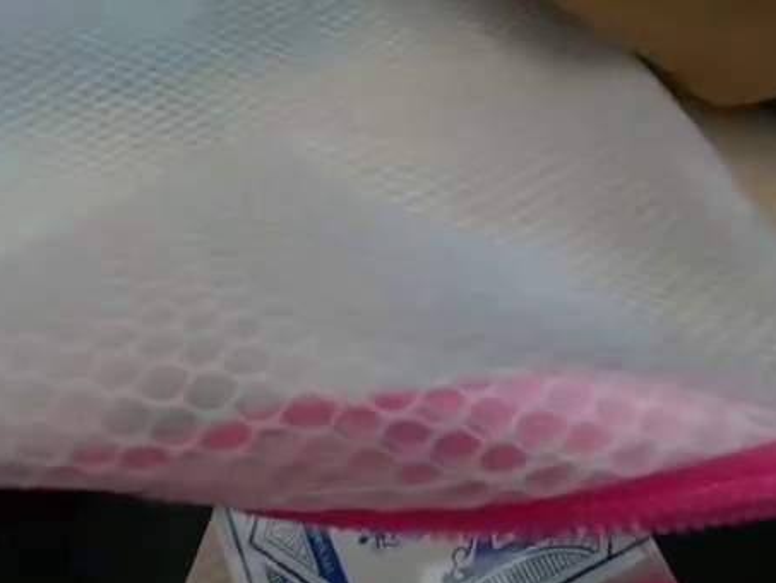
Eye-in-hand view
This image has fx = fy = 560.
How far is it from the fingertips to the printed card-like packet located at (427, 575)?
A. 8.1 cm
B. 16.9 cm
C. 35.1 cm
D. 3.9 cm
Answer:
D.
